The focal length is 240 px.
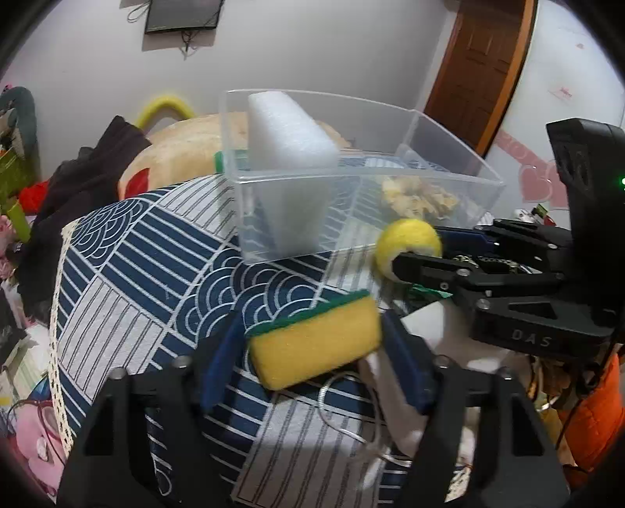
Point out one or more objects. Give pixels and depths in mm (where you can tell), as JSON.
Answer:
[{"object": "clear plastic bin", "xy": [429, 184]}, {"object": "white foam block", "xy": [288, 145], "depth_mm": 103}, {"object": "blue-and-white patterned cloth", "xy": [128, 274], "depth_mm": 125}]

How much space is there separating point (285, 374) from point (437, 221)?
0.575ft

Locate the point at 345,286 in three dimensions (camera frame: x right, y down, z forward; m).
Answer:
(0.022, 0.023, 0.159)

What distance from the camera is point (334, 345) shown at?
0.334ft

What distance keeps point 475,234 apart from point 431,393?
12.5cm

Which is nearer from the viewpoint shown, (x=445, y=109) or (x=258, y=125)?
(x=258, y=125)

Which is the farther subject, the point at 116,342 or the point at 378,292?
the point at 378,292

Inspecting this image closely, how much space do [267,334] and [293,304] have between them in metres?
0.046

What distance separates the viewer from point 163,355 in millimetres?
105

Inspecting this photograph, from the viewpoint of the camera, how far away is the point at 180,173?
395mm

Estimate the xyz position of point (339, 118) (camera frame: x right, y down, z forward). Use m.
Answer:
(0.030, -0.150, 0.239)

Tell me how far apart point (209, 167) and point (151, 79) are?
3.436 feet

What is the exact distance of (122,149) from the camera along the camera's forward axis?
45.1 cm

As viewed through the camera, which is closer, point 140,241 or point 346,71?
point 140,241

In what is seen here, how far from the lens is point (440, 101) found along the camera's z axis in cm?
158.7

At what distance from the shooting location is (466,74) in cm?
124.9

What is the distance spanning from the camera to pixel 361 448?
96 mm

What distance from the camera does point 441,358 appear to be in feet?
0.239
